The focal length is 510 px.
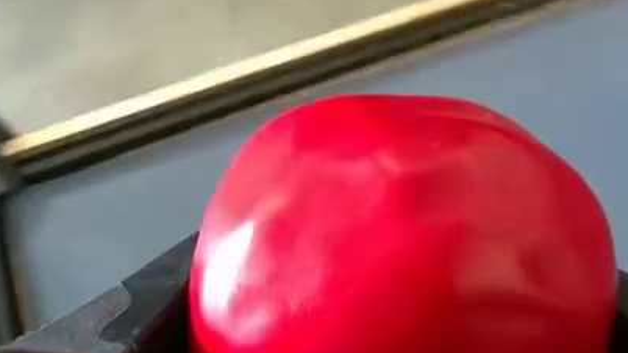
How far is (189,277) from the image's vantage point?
0.253 feet

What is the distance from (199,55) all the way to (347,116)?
57.91 inches

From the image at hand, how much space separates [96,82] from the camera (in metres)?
1.433

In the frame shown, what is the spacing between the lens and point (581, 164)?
0.368 m

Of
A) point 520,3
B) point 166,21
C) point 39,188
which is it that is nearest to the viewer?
point 39,188

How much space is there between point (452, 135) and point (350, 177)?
1.6 cm

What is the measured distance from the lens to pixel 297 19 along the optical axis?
1.514 m

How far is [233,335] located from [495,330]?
3.2 cm

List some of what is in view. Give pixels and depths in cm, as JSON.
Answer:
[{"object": "red tomato", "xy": [402, 244], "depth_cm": 5.9}]

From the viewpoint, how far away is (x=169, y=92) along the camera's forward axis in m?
0.380

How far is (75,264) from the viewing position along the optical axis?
1.127 feet

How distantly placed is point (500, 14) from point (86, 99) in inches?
50.23

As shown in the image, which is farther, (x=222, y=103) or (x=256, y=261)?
(x=222, y=103)

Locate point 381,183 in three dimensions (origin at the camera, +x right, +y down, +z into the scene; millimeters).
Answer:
(8, 1, 62)

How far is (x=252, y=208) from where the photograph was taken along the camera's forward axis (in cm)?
6.8

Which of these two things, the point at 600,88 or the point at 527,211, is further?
the point at 600,88

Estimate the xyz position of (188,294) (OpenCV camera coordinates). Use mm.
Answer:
(-19, 17, 76)

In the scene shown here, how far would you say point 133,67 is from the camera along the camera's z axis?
145.1 centimetres
